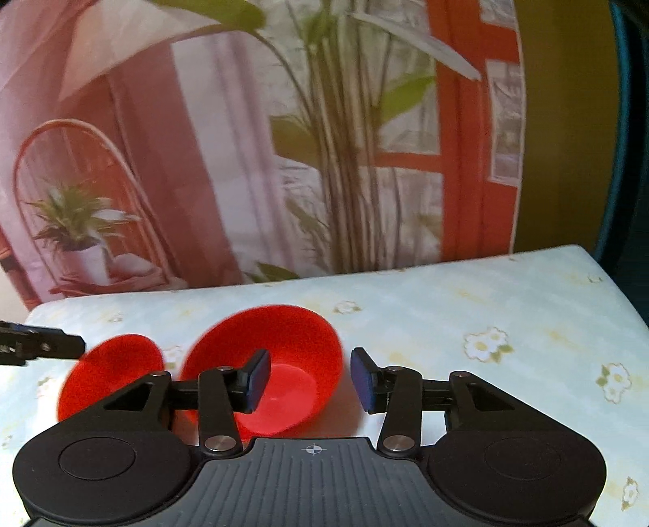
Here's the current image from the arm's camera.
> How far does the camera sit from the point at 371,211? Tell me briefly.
It's 360 millimeters away.
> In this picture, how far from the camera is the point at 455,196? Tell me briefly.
Somewhere near 324 millimeters.
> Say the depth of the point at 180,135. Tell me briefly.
Looks like 325 millimeters.
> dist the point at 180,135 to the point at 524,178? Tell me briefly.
433 millimeters
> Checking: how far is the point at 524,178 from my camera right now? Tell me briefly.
I'd say 291 millimeters.
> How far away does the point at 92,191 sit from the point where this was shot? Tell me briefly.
The depth is 384 millimeters.
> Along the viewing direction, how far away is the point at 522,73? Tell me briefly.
Roughly 213 millimeters.
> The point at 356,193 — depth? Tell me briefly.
Approximately 348 millimeters.
